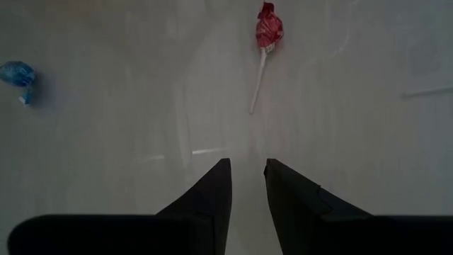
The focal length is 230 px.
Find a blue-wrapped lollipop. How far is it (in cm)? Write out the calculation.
Position in the image: (16, 71)
Edges: (14, 85), (31, 69)
Size in pixels = √((31 − 14)² + (85 − 69)²) = 23 px
Real size ≈ 1.8 cm
Distance from the camera = focal length × real size / size in pixels = 230 × 1.8 / 23 = 18.0 cm
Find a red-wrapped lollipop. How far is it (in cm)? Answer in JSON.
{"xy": [270, 25], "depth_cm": 16.9}
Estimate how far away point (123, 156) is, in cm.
17.9
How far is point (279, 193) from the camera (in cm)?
8.4
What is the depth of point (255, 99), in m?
0.18
